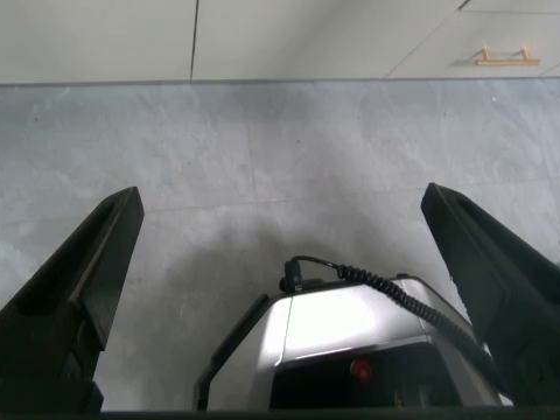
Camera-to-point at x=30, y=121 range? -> 70.7 cm
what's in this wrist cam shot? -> Two dark gripper jaws and a silver and black robot base with a coiled cable, above a grey tiled floor with pale cabinets along the top.
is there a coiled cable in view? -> Yes, there's a black coiled cable.
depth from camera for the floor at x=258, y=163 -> 82.9 cm
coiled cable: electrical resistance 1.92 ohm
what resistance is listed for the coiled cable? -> 1.92 ohm
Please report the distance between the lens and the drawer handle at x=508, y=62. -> 79.1 cm
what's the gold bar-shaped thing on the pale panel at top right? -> It's a drawer handle.
